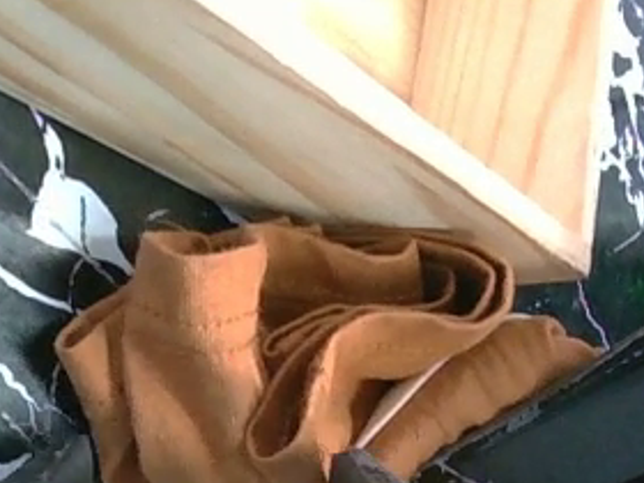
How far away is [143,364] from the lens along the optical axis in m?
0.142

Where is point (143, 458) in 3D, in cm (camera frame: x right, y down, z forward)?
(-2.9, 3.6, 14.2)

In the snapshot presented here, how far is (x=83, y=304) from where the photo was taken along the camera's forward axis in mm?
152

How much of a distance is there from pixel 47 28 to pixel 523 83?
11.7 cm

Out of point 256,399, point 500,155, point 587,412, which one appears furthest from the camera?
point 500,155

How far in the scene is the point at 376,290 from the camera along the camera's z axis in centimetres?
16.7

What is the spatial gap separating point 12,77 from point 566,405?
0.382ft

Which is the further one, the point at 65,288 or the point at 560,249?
the point at 560,249

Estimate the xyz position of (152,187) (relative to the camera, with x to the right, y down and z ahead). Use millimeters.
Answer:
(-32, -10, 167)

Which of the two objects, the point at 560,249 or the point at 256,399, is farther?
the point at 560,249

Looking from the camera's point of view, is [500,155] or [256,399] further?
[500,155]

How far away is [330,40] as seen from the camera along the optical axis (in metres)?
0.204

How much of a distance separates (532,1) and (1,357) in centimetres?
14.3

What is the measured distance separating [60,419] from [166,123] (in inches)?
2.06

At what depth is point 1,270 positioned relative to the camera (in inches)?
5.51

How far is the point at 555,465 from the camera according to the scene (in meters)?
0.173

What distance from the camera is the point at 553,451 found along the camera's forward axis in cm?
17.4

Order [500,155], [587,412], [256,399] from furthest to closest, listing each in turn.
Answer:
[500,155]
[587,412]
[256,399]

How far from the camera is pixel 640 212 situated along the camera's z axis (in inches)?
13.38

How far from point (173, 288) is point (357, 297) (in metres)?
0.043

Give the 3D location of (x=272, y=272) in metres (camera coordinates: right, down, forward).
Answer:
(-0.009, 0.006, 0.166)

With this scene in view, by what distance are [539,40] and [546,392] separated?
0.260 feet

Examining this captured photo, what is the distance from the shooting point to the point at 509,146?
8.02 inches
